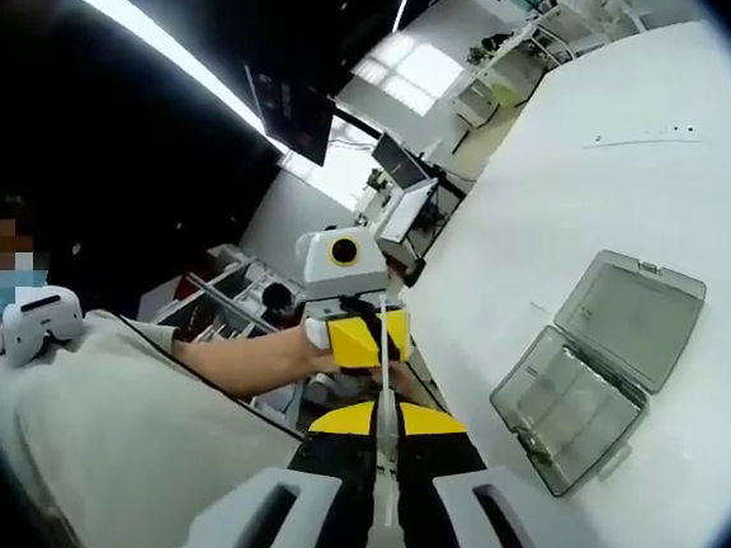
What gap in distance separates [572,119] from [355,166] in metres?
4.105

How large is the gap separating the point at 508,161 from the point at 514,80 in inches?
143.46

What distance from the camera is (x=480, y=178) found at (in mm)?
819

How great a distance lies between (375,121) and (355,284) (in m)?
4.766

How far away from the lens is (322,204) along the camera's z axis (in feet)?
14.401

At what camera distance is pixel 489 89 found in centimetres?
338.1

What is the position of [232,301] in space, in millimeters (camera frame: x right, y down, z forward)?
(-1122, 221, 2050)

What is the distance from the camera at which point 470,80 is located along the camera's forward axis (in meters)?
3.433

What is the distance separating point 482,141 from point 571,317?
421.3 centimetres

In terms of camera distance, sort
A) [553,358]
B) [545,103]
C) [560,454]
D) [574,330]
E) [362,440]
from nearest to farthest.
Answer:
[362,440]
[560,454]
[574,330]
[553,358]
[545,103]

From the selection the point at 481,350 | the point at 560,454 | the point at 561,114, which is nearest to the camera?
the point at 560,454

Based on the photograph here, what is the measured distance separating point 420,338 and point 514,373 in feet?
1.127

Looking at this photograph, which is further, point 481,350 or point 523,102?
point 523,102

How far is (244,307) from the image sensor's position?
2.065 m

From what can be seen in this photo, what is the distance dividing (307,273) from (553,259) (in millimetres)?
370

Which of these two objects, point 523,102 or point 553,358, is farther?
point 523,102

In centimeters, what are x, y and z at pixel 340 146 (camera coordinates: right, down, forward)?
(-43.6, -217.2, 416.7)

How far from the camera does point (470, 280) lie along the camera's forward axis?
55.4 centimetres

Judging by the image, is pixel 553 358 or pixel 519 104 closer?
pixel 553 358

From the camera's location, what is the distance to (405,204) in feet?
3.596

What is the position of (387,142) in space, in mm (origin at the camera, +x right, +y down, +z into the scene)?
(78, -488, 903)

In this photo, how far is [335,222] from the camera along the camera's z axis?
4467mm

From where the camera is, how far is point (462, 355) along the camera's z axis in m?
0.434
